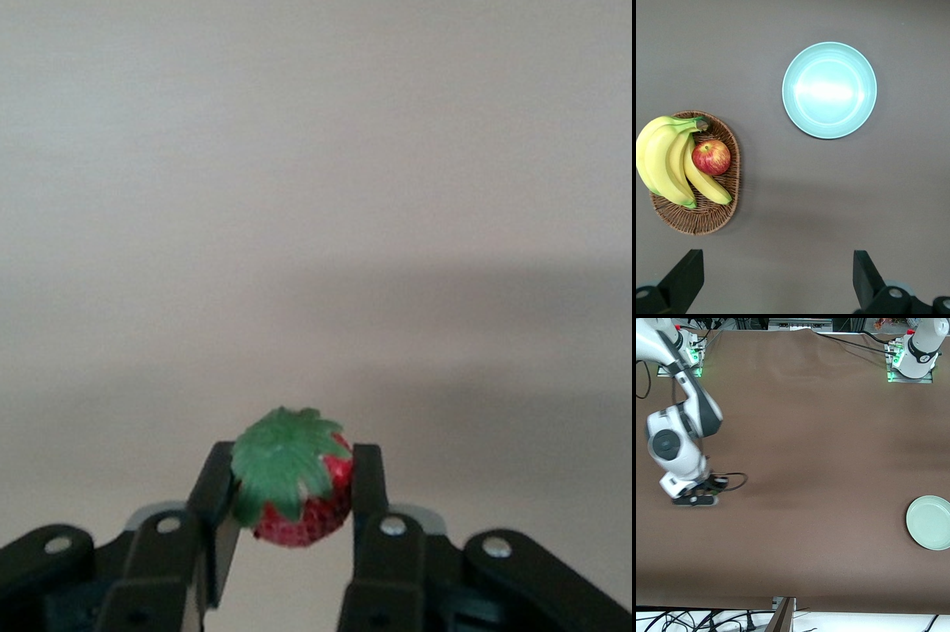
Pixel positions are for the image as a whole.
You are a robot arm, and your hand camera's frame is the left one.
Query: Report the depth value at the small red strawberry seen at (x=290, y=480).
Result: 13.4cm
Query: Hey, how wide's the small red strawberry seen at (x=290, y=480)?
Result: 2.7cm
